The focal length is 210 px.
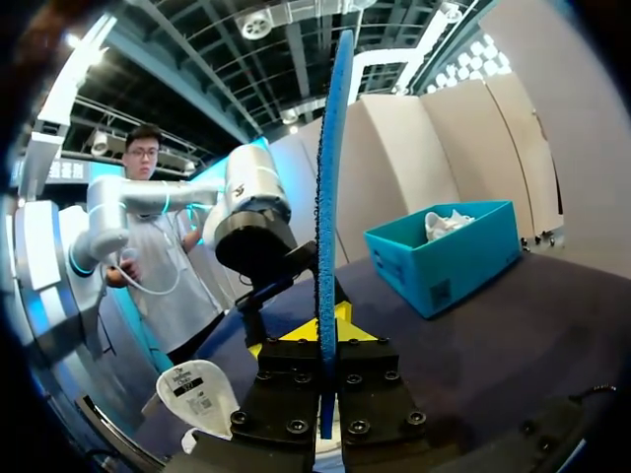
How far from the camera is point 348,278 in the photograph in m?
0.731

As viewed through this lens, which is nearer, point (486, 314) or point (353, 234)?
point (486, 314)

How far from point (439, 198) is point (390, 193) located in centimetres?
52.7

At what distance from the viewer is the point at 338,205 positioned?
6.153 feet

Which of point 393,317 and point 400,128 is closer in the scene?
point 393,317

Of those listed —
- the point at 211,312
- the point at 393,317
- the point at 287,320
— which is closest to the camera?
the point at 393,317

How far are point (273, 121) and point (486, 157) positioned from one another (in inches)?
253.23

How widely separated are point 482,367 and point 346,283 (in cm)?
53.8

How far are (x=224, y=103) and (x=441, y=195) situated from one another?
19.560 ft

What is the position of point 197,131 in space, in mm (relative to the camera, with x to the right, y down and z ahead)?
(-3842, -3241, 4527)

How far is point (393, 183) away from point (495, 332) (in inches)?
59.68

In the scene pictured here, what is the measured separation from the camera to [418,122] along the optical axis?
64.46 inches

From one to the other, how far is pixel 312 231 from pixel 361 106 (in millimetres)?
1239

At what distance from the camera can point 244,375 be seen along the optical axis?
0.345 m

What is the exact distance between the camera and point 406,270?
370mm

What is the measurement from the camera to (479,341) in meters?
0.221

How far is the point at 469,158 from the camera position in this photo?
1.594m

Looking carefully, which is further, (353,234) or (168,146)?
(168,146)

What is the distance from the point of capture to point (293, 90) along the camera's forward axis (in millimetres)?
4925

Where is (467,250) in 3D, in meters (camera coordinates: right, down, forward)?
(0.257, 0.015, 0.325)

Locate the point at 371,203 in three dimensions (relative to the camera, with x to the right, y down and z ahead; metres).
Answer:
(0.357, -0.334, 1.731)

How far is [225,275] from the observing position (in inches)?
82.86

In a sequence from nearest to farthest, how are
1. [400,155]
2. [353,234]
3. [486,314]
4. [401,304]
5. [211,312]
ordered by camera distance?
1. [486,314]
2. [401,304]
3. [211,312]
4. [400,155]
5. [353,234]
